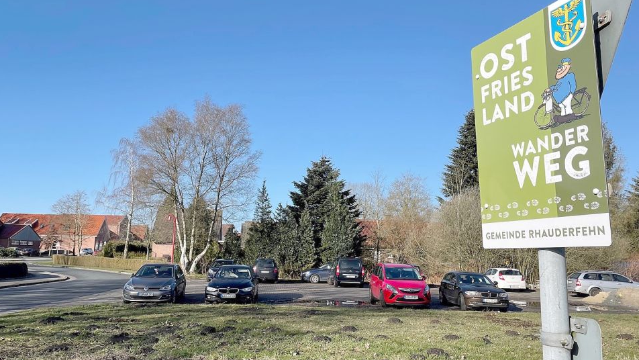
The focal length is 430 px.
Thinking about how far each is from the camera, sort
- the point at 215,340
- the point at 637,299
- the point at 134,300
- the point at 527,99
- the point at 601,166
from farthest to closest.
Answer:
the point at 637,299
the point at 134,300
the point at 215,340
the point at 527,99
the point at 601,166

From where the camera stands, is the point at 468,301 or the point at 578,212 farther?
the point at 468,301

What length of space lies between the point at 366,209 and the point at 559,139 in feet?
183

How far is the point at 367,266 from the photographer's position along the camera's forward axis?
42805mm

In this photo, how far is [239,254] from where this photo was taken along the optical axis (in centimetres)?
4564

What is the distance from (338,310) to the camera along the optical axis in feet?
44.0

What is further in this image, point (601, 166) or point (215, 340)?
point (215, 340)

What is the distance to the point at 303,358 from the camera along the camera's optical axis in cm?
653

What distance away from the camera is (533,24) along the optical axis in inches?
112

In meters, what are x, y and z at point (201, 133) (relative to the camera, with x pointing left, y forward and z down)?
(10.35, 37.39, -4.06)

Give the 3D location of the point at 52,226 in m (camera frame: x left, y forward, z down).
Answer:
(48.52, 77.54, 8.48)

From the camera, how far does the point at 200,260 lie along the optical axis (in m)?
42.0

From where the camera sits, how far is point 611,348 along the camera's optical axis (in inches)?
312

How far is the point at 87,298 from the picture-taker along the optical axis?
1825 centimetres

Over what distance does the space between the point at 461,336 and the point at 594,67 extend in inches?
294

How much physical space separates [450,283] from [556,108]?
15967 millimetres

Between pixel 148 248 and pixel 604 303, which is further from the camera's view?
pixel 148 248

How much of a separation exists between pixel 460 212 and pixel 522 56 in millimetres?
30040

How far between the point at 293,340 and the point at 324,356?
1.38 metres

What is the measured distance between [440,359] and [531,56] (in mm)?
5170

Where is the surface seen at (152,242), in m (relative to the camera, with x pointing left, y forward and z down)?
(25.82, 66.27, 9.72)

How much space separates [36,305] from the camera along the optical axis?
15848mm

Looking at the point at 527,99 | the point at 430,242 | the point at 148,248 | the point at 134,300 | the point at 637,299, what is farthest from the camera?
the point at 148,248
